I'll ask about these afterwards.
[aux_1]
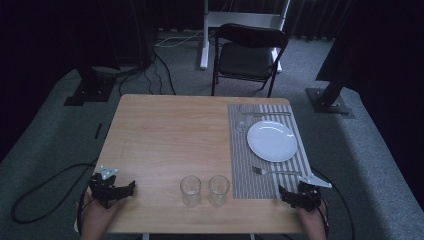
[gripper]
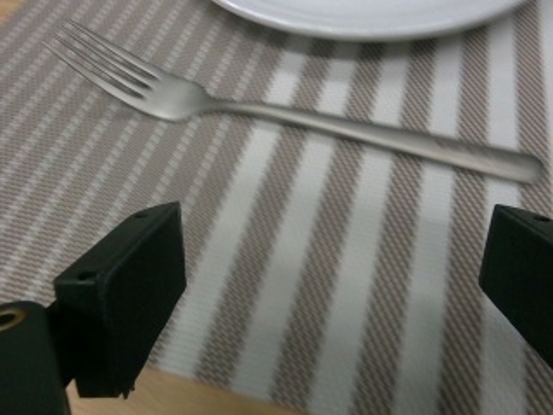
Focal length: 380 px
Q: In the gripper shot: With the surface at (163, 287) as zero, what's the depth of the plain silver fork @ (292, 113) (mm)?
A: 63
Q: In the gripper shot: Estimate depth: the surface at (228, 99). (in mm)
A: 157
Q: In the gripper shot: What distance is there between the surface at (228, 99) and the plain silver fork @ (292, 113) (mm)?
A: 29
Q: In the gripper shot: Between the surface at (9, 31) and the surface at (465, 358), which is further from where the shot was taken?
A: surface at (9, 31)
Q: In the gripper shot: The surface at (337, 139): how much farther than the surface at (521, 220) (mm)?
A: 66
